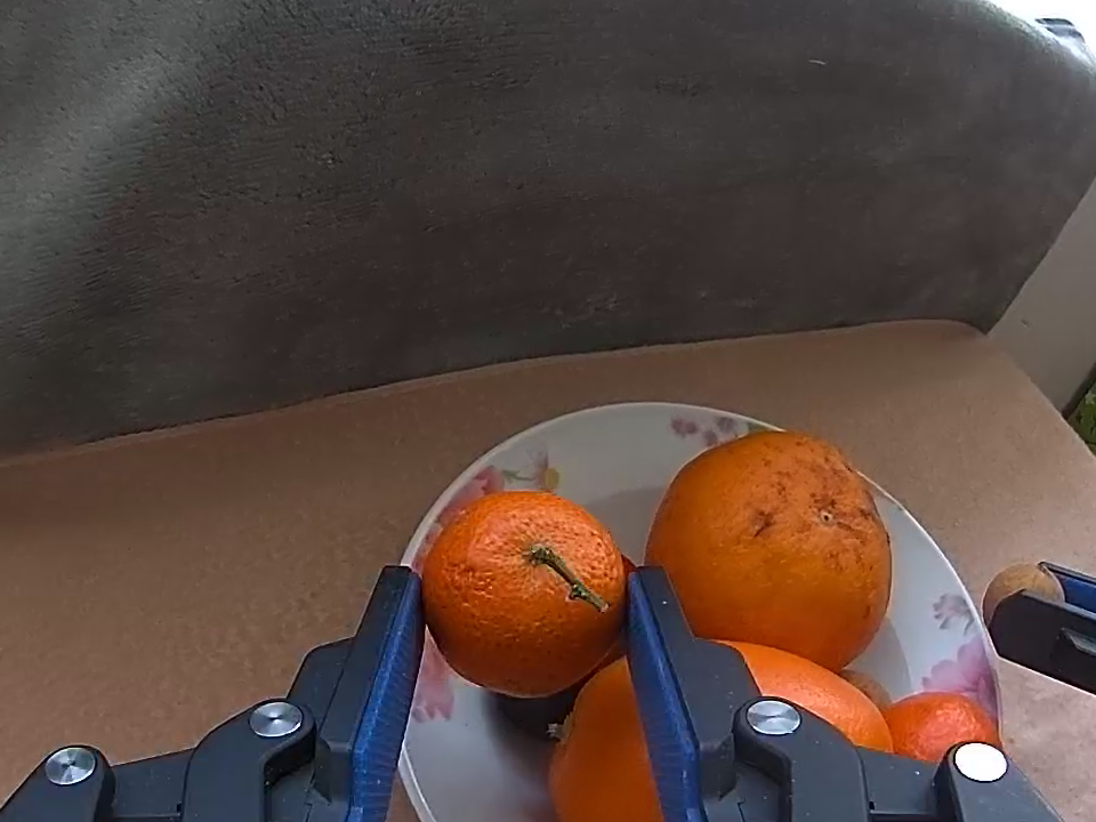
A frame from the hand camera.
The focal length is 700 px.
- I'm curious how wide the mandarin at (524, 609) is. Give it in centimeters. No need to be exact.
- around 4 cm
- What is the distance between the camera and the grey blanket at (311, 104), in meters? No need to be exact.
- around 0.14 m
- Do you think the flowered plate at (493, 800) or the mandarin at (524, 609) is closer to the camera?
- the mandarin
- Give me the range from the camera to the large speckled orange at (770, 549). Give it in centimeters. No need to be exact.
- around 16 cm
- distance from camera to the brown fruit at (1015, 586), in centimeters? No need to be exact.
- around 15 cm
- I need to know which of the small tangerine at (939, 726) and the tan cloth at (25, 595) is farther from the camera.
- the tan cloth
